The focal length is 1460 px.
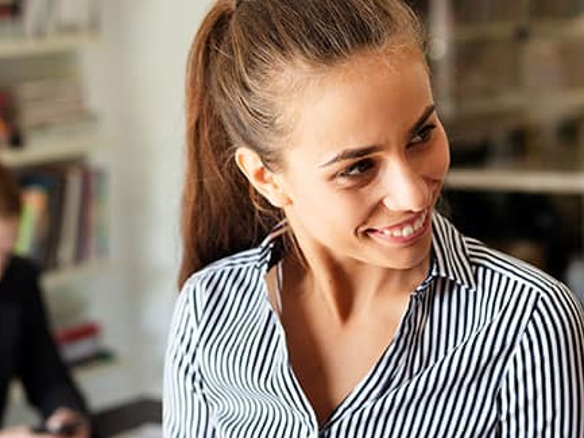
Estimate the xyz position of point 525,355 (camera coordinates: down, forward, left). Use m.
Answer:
(0.13, 1.40, -0.22)

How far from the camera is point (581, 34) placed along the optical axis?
480 centimetres

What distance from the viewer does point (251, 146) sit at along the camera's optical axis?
1.51m

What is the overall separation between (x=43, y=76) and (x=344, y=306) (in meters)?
3.54

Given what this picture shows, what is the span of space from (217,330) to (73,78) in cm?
341

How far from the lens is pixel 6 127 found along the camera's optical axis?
4542 mm

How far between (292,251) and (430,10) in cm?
323

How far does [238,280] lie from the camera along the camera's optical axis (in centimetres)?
161

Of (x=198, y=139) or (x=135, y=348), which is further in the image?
(x=135, y=348)

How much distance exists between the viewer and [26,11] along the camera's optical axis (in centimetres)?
460

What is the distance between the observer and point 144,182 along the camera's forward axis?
493cm

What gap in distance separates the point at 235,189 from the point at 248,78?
0.22 meters

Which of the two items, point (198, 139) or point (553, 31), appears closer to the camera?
point (198, 139)

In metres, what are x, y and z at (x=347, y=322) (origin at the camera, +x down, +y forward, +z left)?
(0.11, 1.54, -0.06)

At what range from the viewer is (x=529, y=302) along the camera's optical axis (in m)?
1.41

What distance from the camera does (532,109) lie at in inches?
188

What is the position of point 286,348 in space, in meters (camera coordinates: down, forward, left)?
(0.13, 1.51, 0.01)

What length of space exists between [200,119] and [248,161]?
13 centimetres

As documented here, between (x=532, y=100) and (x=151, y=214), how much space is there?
4.32ft

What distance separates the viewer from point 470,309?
1.44m
